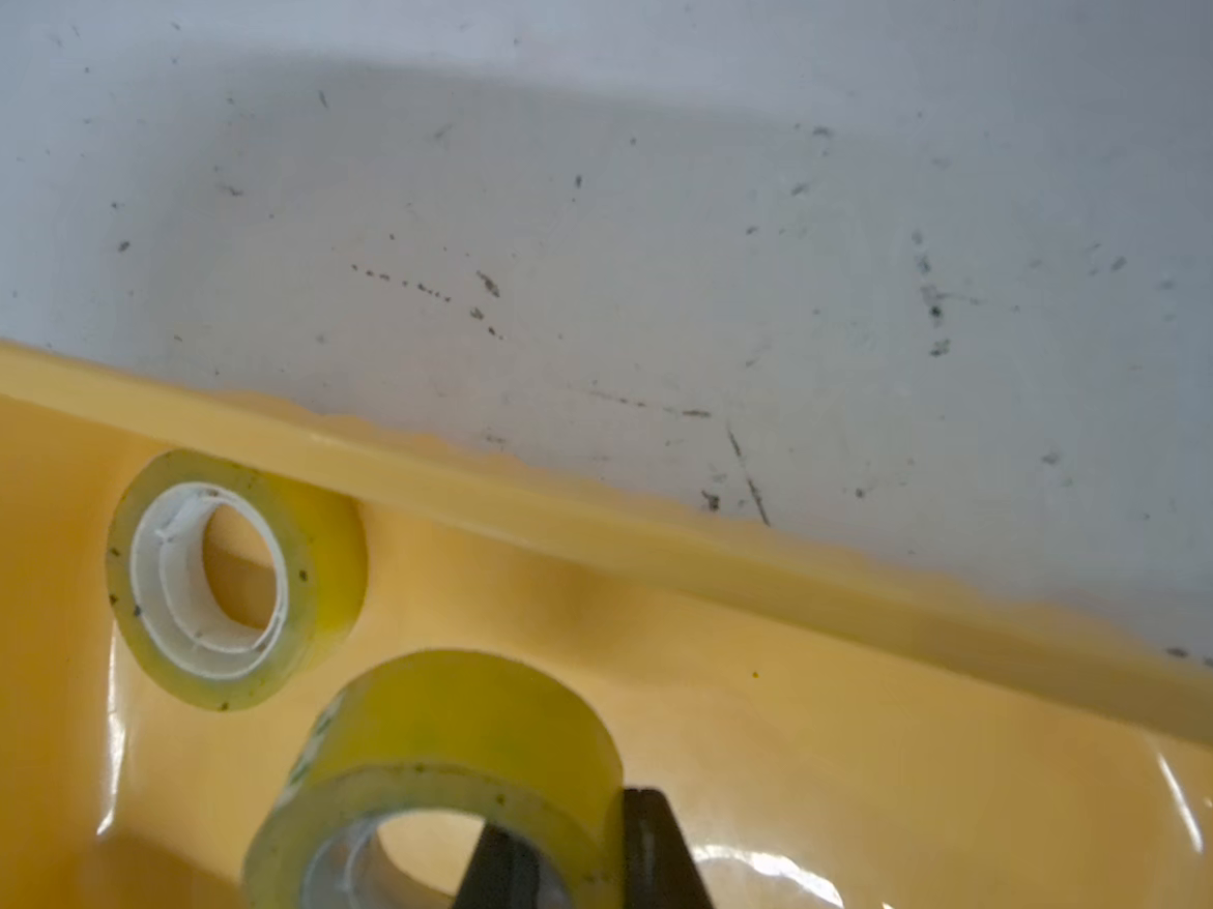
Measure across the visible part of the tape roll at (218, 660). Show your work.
Actual size ≈ 5.1 cm
Opposite edges: (105, 551), (352, 624)
Apparent size = sqrt((352 - 105)^2 + (624 - 551)^2) = 258 px
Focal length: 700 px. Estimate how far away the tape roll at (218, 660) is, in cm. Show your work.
Depth = focal length * actual size / apparent size = 700 * 5.1 / 258 = 13.8 cm
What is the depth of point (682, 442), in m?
0.133
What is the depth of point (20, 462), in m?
0.125
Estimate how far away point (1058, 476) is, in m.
0.119
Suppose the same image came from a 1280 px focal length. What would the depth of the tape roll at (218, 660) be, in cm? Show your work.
Depth = focal length * actual size / apparent size = 1280 * 5.1 / 258 = 25.3 cm
